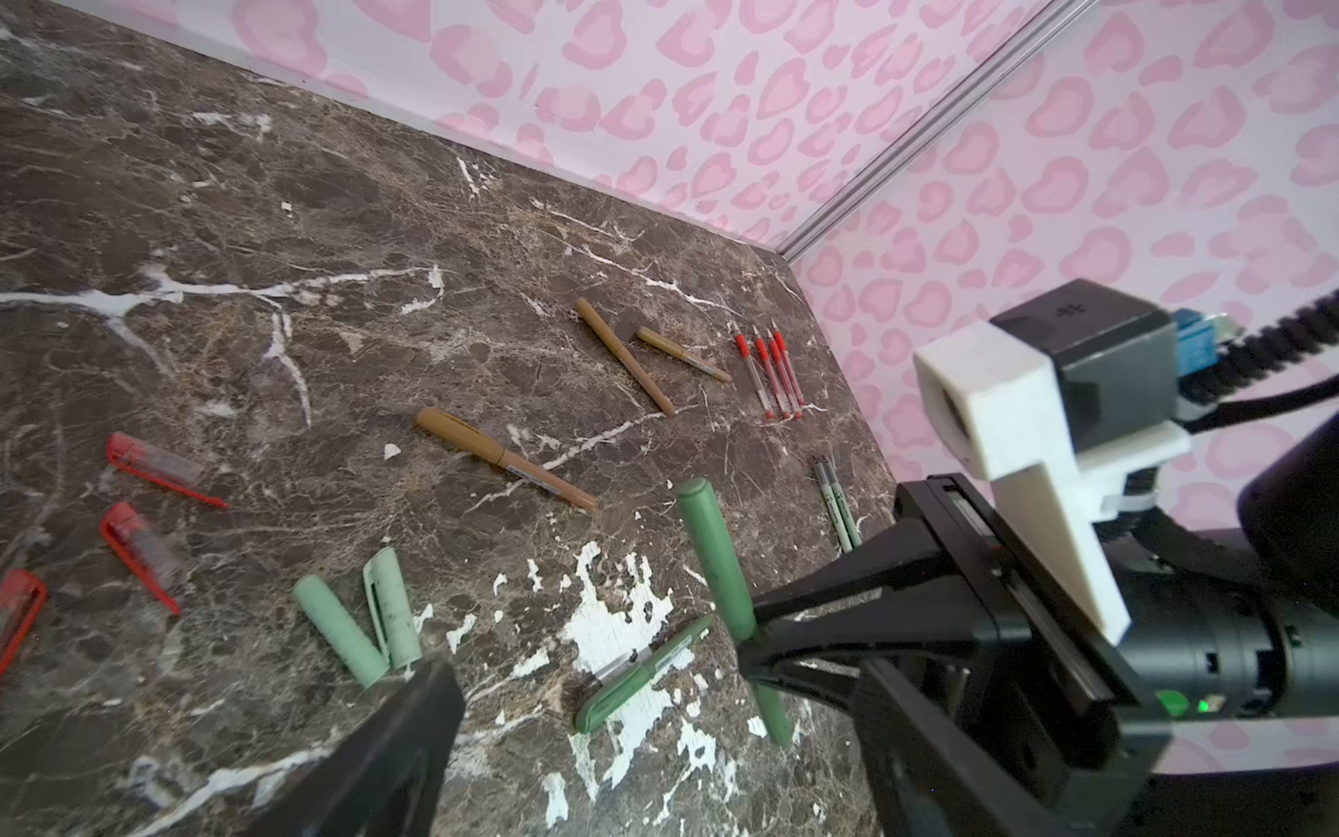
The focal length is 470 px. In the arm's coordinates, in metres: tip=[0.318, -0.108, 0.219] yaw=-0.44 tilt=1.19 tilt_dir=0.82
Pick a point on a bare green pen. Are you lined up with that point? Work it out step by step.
Bare green pen: pixel (722, 579)
Going straight down, the gripper lands at: (380, 744)
Offset right in the picture ≈ 0.057 m
Offset up in the picture ≈ 0.039 m
Picture right, in the arm's axes = (cos(yaw), sin(yaw)) = (cos(-0.44), sin(-0.44)) = (0.905, -0.426)
Picture up, in the arm's axes = (-sin(yaw), cos(yaw)) = (0.426, 0.905)
Move = offset right × picture right + offset up × picture up = 0.057 × (0.905, -0.426) + 0.039 × (0.426, 0.905) = (0.068, 0.011) m
Goal = tip + move = (0.318, -0.108) + (0.068, 0.011) = (0.386, -0.097) m
Length of the move = √(0.068² + 0.011²) = 0.069 m
Lined up (within 0.02 m)? 0.069 ≥ 0.02, so no
